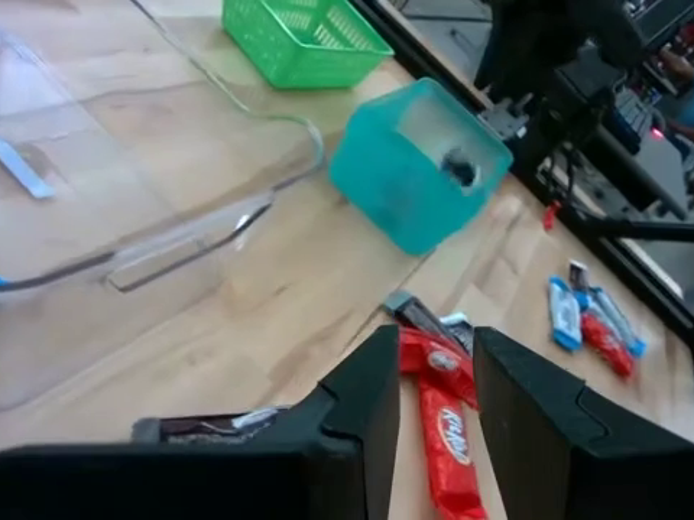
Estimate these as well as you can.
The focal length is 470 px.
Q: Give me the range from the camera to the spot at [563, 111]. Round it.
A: 57 cm
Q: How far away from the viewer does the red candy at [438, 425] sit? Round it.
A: 28 cm
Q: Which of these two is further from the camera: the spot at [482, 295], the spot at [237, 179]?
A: the spot at [482, 295]
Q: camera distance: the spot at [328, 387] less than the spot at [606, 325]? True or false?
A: true
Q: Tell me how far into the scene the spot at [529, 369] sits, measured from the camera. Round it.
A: 8 cm
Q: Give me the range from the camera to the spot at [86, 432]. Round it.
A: 20 cm
